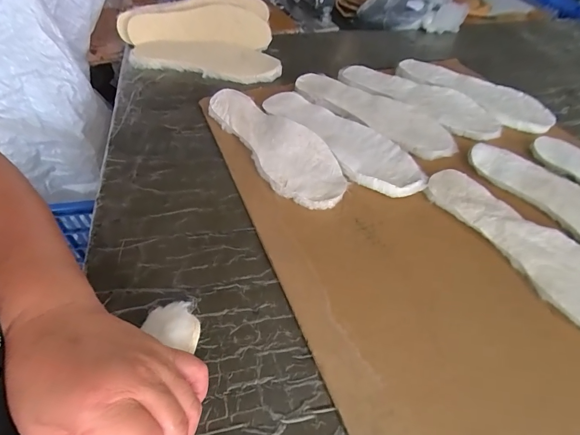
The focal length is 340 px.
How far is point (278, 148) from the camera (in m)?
0.47
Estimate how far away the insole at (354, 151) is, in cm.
50.5
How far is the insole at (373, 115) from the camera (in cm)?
55.3
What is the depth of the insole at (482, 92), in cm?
61.0
